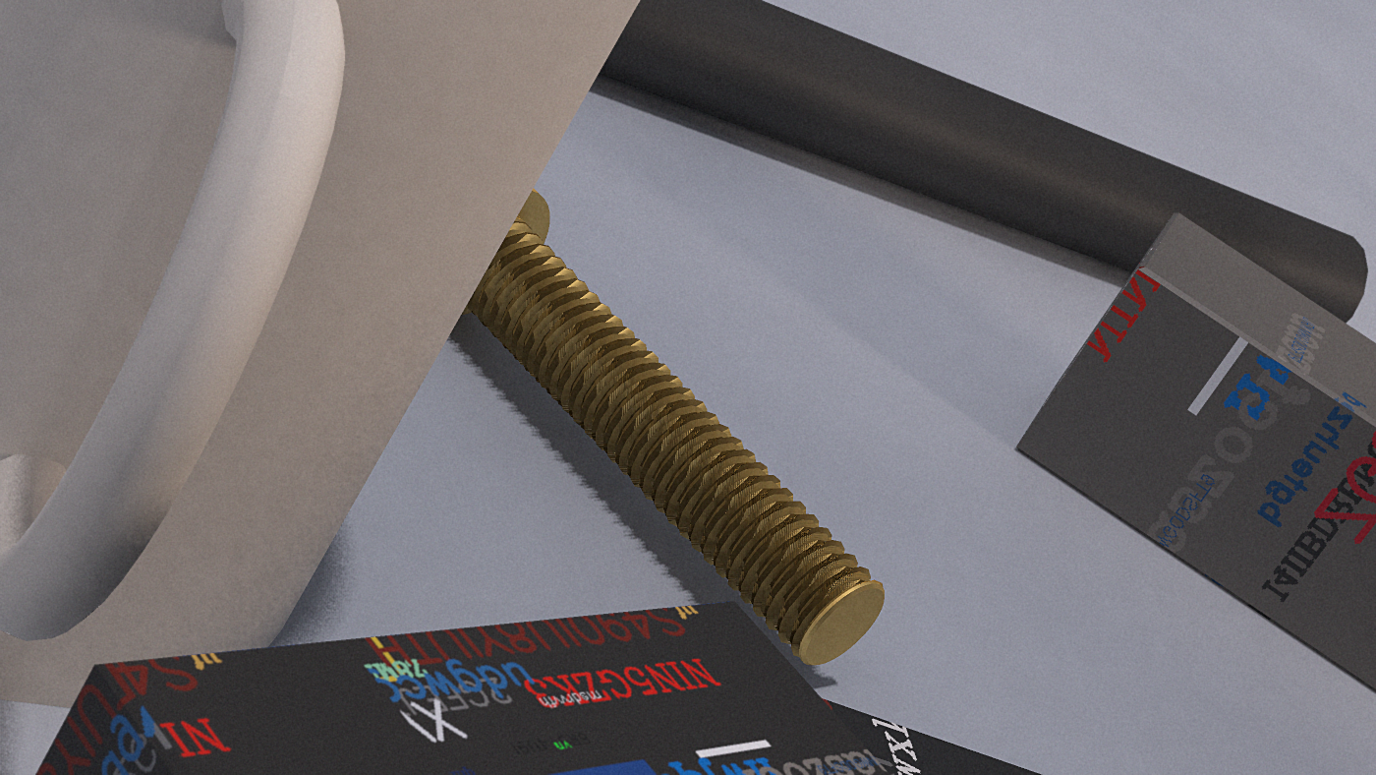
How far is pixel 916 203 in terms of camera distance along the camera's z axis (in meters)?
0.60

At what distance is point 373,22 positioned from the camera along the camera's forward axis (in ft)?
0.93

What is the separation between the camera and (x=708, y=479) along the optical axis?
41.1 cm

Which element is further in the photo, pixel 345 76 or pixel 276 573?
pixel 276 573

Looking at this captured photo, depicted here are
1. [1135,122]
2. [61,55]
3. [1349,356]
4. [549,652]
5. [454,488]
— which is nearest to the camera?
[549,652]

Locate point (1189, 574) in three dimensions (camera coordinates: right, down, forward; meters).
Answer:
(0.089, 0.033, 0.512)

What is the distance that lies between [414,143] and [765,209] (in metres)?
0.26

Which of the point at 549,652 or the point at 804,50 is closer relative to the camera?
the point at 549,652

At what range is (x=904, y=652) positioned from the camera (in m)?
0.43

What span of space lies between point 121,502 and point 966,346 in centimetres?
30.3

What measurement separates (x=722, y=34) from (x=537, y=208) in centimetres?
12.3

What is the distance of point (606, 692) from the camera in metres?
0.26

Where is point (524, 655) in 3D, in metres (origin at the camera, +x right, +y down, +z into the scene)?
(-0.014, 0.024, 0.253)

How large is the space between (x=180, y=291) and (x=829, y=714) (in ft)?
0.24

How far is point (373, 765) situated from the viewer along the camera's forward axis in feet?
0.75

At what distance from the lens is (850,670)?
0.42 meters

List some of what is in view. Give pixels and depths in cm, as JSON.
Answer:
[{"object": "bolt", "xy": [673, 447], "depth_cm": 41.4}]

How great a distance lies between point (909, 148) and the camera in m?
0.58
